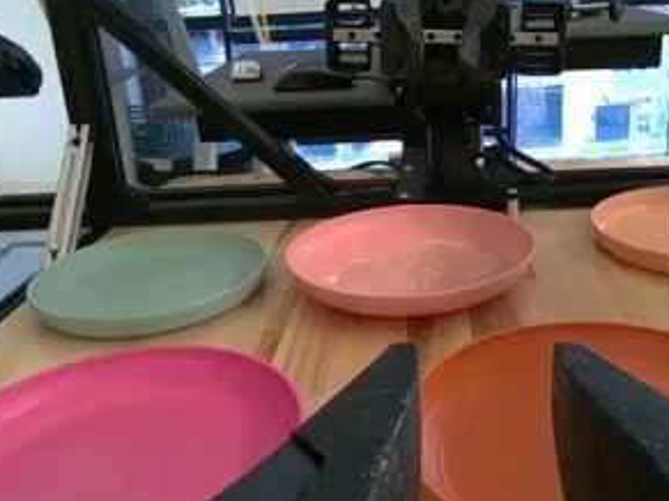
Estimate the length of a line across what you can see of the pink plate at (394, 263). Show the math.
Physical span ≈ 19.0 cm
Edge pixels: (288, 260), (529, 260)
Apparent span = 529 - 288 = 241 px
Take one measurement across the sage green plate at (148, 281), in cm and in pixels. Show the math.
Physical span ≈ 17.6 cm
Edge pixels: (31, 303), (265, 264)
Apparent span = √((265 - 31)² + (303 - 264)²) = 237 px
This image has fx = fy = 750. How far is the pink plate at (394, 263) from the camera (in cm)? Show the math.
Depth = focal length × physical span / apparent span = 750 × 19.0 / 241 = 59.1 cm
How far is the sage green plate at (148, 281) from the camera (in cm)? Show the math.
Depth = focal length × physical span / apparent span = 750 × 17.6 / 237 = 55.7 cm
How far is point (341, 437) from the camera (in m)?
0.074
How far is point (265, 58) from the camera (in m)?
1.365
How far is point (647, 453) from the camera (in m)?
0.071
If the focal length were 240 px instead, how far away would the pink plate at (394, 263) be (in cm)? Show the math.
Depth = focal length × physical span / apparent span = 240 × 19.0 / 241 = 18.9 cm
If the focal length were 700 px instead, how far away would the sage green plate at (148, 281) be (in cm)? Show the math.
Depth = focal length × physical span / apparent span = 700 × 17.6 / 237 = 52.0 cm
